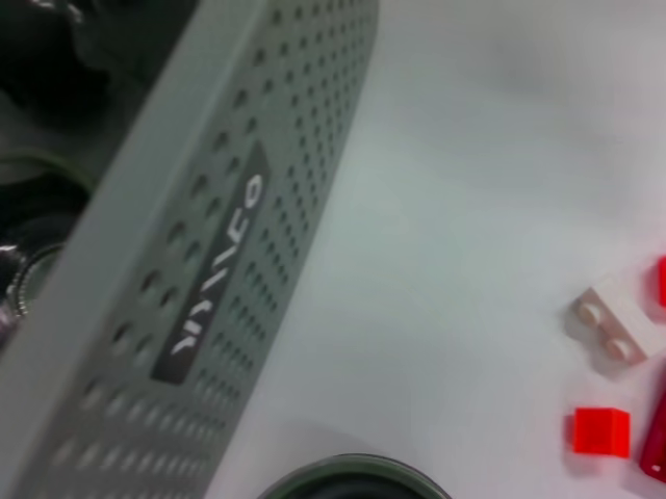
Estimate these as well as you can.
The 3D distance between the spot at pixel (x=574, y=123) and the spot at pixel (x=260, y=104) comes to 7.0in.
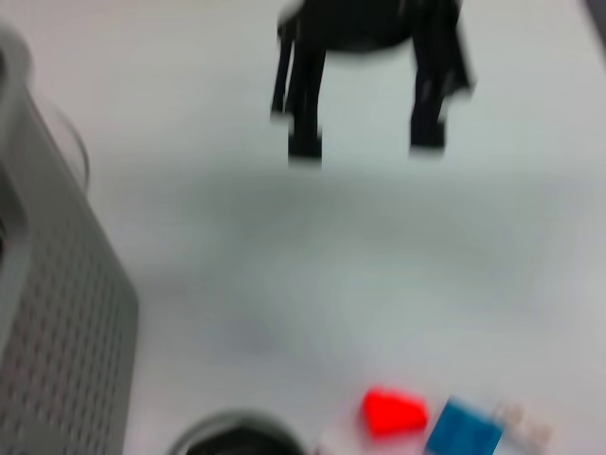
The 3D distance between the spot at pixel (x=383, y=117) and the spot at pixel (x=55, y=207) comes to 10.8in.
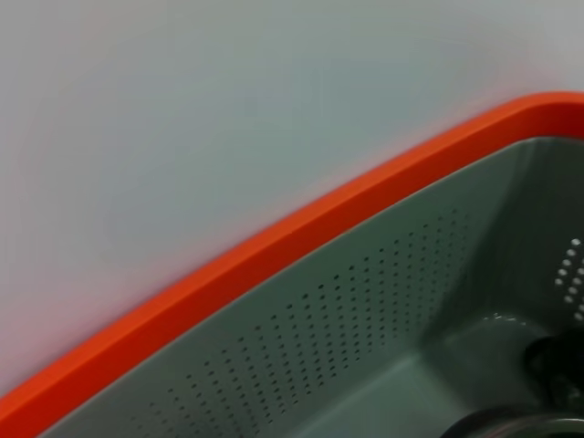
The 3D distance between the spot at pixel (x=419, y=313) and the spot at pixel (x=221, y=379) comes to 5.9in.
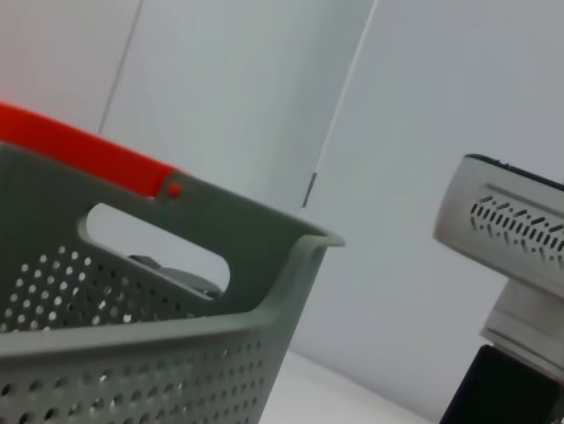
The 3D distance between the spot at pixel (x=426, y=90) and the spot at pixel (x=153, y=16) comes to 14.6in.
